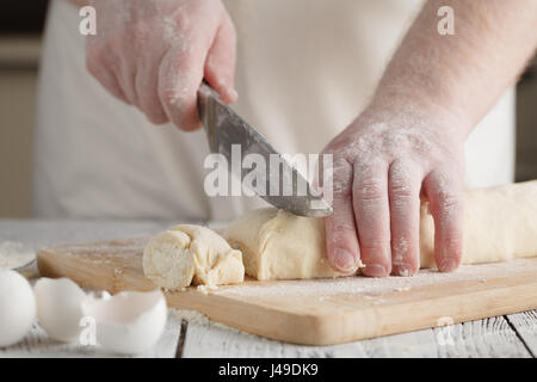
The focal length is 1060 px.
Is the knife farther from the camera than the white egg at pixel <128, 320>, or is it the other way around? the knife
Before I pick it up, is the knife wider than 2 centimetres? yes
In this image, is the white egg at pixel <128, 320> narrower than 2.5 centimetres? no
